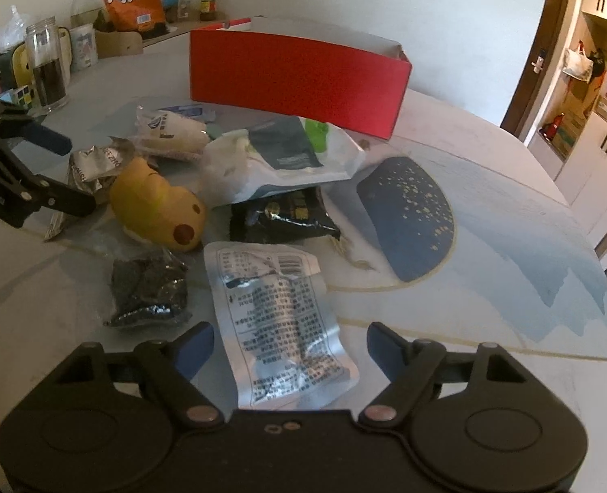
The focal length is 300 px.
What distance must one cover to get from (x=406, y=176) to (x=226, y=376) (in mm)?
267

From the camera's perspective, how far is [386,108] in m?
0.329

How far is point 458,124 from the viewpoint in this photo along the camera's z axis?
482 mm

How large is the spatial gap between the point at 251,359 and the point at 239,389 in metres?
0.017

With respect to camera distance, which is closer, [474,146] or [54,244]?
[54,244]

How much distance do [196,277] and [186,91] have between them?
1.187ft

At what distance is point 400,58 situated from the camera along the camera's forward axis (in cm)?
34.1

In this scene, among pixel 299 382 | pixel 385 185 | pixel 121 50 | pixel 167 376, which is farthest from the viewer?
pixel 121 50

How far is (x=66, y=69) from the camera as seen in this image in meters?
0.410

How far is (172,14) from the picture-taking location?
36.50 inches

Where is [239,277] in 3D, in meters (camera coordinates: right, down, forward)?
(-0.035, 0.017, 0.161)

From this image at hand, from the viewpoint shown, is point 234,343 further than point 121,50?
No

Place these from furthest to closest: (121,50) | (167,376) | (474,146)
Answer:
(121,50) > (474,146) > (167,376)

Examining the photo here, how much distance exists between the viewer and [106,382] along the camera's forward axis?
5.7 cm

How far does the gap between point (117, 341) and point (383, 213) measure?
0.228 m

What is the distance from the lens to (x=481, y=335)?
18.7cm

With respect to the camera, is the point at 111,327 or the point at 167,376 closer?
the point at 167,376

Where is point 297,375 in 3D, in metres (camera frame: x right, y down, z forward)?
(-0.003, 0.066, 0.146)

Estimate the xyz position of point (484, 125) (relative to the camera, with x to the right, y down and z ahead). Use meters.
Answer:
(0.389, -0.260, 0.526)

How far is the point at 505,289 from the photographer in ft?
0.728

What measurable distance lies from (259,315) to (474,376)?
0.110m

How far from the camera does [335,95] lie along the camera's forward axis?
333mm
